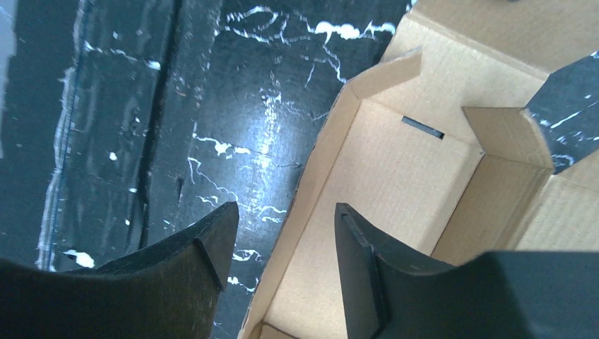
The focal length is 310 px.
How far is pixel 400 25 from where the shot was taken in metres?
0.189

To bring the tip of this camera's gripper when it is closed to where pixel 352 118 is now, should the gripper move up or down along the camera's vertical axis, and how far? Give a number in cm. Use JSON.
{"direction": "up", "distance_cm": 5.3}

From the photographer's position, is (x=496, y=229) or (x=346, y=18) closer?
(x=496, y=229)

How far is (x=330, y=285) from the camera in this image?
220 millimetres

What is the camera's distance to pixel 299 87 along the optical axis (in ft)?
0.693

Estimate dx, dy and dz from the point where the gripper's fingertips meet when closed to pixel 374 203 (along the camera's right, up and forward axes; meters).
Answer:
(0.058, -0.004, 0.060)

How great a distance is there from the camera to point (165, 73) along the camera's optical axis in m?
0.227

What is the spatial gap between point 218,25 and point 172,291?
7.72 inches

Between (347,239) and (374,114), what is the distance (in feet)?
0.392

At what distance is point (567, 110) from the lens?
19.2cm

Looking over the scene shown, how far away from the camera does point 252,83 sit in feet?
0.705

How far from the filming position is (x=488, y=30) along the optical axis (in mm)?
163

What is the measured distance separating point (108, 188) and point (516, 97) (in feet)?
0.974

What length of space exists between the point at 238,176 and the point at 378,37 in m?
0.135

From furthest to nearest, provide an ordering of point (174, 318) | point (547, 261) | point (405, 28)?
1. point (405, 28)
2. point (174, 318)
3. point (547, 261)

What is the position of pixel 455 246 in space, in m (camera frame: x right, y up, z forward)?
(0.098, -0.047, 0.193)

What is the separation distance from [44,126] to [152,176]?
3.63 inches

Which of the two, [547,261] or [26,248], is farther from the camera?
[26,248]

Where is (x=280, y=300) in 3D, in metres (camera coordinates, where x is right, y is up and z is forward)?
(-0.015, -0.094, 0.225)

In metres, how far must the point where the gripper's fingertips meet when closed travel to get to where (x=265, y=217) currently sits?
0.078

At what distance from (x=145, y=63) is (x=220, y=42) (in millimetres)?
61

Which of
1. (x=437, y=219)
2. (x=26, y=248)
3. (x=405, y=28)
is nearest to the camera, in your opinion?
(x=405, y=28)

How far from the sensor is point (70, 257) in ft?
0.822

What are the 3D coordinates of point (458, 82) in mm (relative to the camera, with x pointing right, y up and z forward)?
(98, 55, 188)

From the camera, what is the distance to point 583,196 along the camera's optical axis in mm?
144

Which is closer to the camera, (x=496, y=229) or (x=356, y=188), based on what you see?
(x=496, y=229)

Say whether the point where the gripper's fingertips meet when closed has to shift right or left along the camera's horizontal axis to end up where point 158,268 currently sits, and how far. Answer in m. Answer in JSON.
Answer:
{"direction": "left", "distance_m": 0.024}
